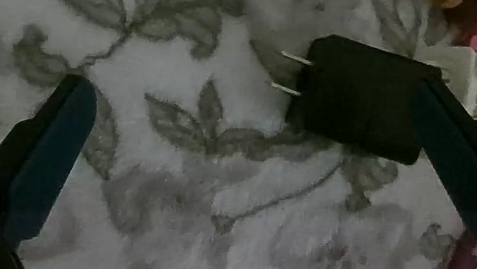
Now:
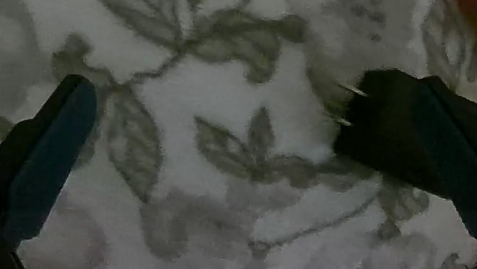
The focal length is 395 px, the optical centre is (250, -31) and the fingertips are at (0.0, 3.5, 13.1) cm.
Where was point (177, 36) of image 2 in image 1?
[123, 18]
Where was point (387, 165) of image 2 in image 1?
[347, 136]
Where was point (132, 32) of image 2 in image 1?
[82, 19]
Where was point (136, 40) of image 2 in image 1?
[86, 26]
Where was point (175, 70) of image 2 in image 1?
[123, 50]
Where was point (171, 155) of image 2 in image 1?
[126, 133]
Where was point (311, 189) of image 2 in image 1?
[268, 161]
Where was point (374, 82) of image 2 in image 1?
[318, 50]
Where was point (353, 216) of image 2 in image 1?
[316, 187]
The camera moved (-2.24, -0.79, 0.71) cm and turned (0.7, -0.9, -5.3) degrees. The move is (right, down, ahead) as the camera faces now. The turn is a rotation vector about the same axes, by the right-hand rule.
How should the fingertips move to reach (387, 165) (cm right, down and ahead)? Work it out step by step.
Match in image 1: (347, 136)
Lens distortion: too large to triangulate
Estimated depth ≈ 12.4 cm
Right of the camera ≈ 5.0 cm
Down from the camera ≈ 7.1 cm
Offset = (right, down, depth) - fingertips = (5.0, 7.1, 12.4) - (0.0, 3.5, 13.1) = (5.0, 3.6, -0.7) cm
Between the fingers? no
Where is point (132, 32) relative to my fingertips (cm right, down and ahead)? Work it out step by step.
Match in image 1: (82, 19)
Lens distortion: too large to triangulate
Estimated depth ≈ 13.8 cm
Right of the camera ≈ -4.3 cm
Down from the camera ≈ 2.3 cm
Offset = (right, down, depth) - fingertips = (-4.3, 2.3, 13.8) - (0.0, 3.5, 13.1) = (-4.3, -1.2, 0.7) cm
Between the fingers? maybe
